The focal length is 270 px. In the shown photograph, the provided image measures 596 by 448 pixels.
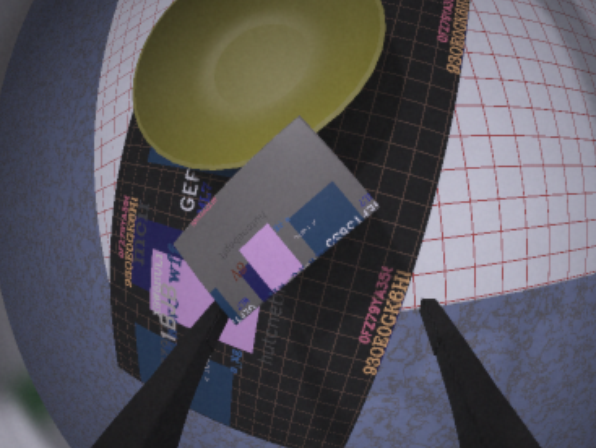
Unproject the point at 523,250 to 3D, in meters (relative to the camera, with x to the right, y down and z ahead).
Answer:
(0.164, 0.016, 0.150)

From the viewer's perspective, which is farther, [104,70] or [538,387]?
[538,387]

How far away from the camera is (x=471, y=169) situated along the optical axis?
0.16m

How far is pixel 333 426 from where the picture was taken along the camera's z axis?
19.3cm

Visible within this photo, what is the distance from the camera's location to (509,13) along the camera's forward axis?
13.6 cm

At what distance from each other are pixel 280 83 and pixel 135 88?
0.365 ft

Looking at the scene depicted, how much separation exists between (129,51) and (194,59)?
0.12 metres

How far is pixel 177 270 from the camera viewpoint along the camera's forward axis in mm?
216

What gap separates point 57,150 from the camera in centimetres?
140.8

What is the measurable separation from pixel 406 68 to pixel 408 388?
3.903 feet

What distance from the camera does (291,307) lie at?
19.4cm

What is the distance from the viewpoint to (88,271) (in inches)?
53.22

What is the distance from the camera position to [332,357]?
0.620ft

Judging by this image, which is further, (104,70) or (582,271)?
(104,70)

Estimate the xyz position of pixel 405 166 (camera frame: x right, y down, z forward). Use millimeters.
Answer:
(70, -40, 169)

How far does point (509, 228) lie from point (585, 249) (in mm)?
89
